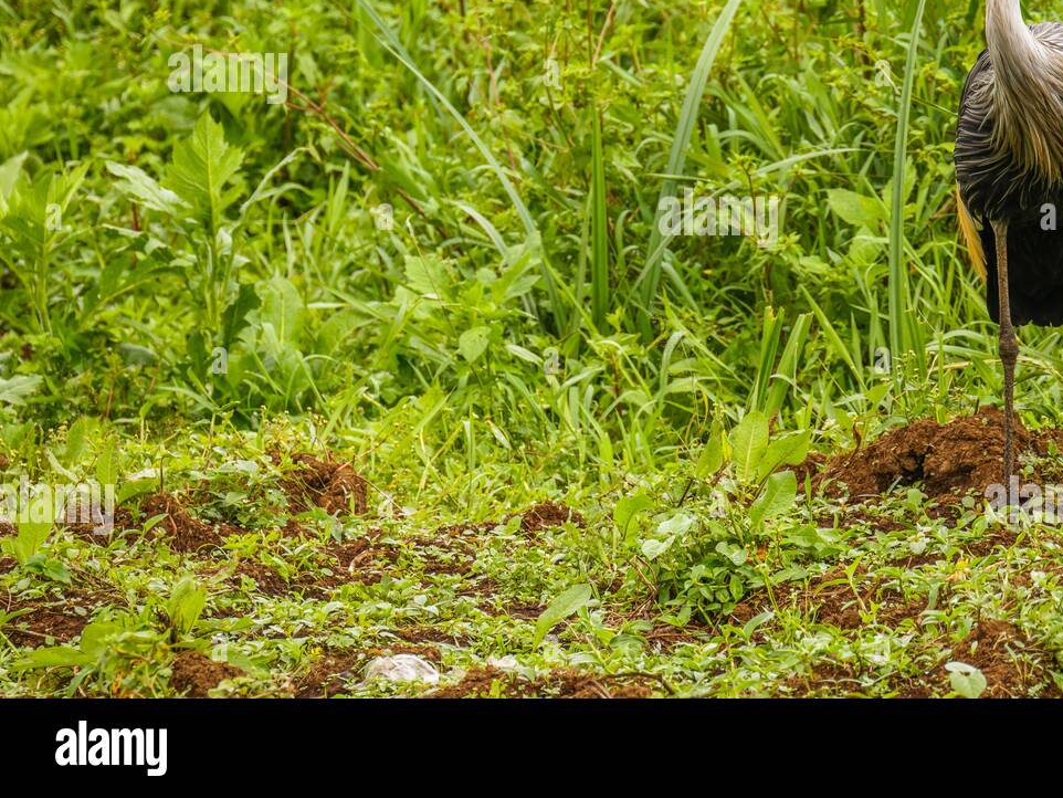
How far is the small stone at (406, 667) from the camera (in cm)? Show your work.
Edges: (364, 668), (439, 672)
True size ≈ 16.3 cm
Size in the image = √((439 − 364)² + (672 − 668)²) = 75 px
Focal length ≈ 3300 px
Depth = focal length × true size ÷ size in the image = 3300 × 16.3 ÷ 75 = 717.2 cm
